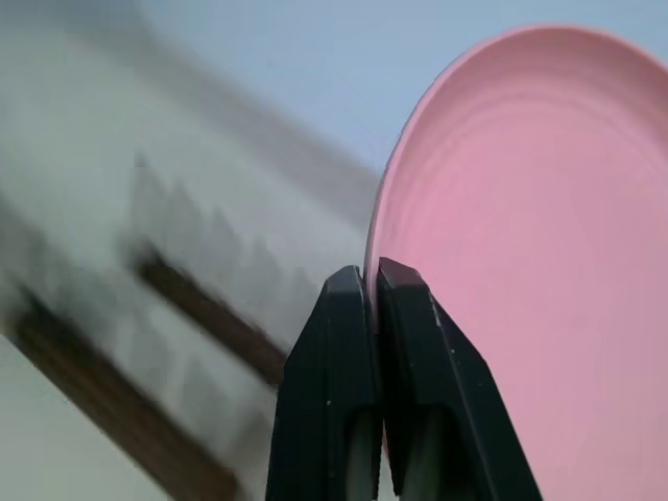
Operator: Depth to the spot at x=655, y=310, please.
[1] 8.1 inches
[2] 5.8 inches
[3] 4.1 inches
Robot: 2
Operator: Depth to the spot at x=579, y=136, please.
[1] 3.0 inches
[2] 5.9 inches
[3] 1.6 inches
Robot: 2
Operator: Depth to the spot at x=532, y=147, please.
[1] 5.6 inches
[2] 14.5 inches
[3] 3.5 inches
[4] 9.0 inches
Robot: 1
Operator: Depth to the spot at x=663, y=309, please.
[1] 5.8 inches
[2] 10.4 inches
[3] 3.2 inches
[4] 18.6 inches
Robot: 1
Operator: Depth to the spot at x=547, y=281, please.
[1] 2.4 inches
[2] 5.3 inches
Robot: 2
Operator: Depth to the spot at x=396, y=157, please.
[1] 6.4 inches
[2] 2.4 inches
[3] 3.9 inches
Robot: 3
